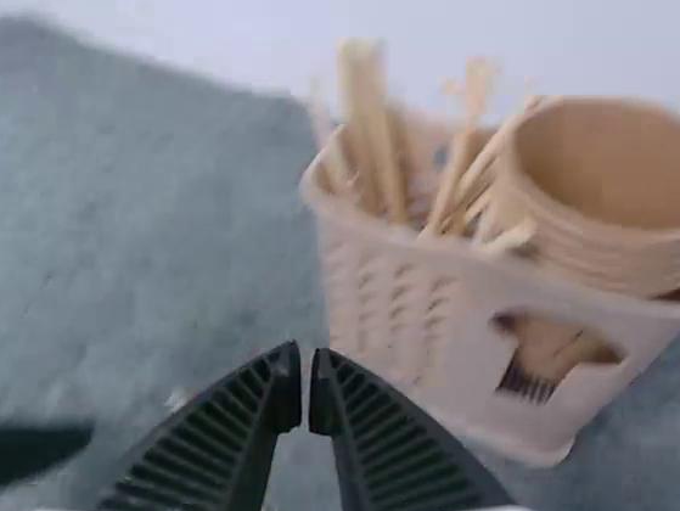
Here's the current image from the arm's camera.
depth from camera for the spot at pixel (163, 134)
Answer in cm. Approx. 46.5 centimetres.
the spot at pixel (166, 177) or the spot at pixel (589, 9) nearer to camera The spot at pixel (589, 9).
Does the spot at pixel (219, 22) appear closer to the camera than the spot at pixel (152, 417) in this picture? No.
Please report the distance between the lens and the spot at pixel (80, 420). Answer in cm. Approx. 31.9 centimetres.
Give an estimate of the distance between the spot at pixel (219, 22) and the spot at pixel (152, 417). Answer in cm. Approx. 33.5 centimetres.
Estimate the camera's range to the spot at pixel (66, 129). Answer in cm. Approx. 47.2 centimetres.
